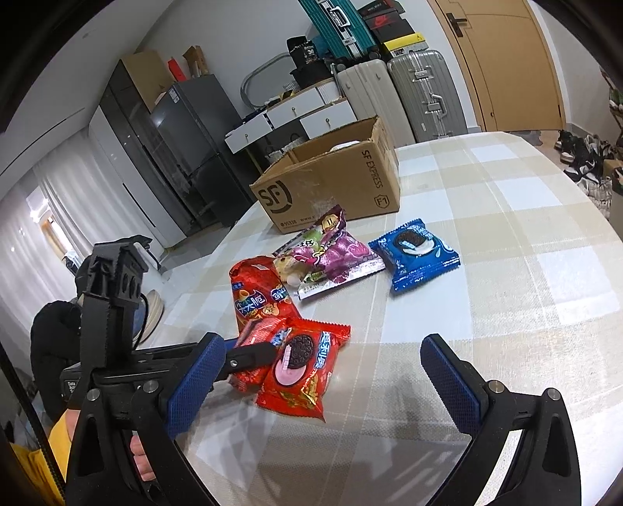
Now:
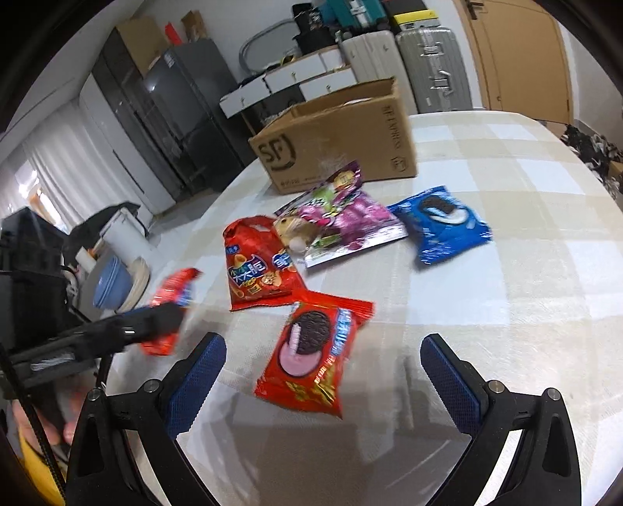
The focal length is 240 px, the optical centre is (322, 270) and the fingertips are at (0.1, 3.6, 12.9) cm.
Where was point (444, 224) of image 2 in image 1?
[413, 255]
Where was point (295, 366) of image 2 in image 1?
[286, 379]
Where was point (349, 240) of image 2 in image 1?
[335, 275]
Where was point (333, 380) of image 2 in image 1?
[316, 389]
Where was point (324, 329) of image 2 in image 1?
[309, 348]
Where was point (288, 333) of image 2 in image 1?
[282, 352]
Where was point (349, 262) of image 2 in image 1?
[336, 293]
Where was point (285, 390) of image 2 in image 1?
[280, 398]
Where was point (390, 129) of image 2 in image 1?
[370, 171]
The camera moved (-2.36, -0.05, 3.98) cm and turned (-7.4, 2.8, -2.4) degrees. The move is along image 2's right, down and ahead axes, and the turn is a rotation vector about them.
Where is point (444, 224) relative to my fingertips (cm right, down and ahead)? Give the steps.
Same point in image 1: (413, 255)
Lens distortion: too large to triangulate
Estimated depth ~ 17.9 cm
Right of the camera ~ 10.1 cm
Down from the camera ~ -3.8 cm
Offset = (right, down, depth) - fingertips = (10.1, -3.8, 17.9) - (0.1, 3.6, 12.9) = (10.0, -7.4, 5.0) cm
Is that point where the fingertips would close? no
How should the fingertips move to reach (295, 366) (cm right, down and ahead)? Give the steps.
Same point in image 1: (286, 379)
Lens distortion: too large to triangulate
Estimated depth ~ 15.2 cm
Right of the camera ~ -1.9 cm
Down from the camera ~ 6.5 cm
Offset = (right, down, depth) - fingertips = (-1.9, 6.5, 15.2) - (0.1, 3.6, 12.9) = (-2.0, 2.9, 2.3) cm
Is that point where the fingertips would close? no
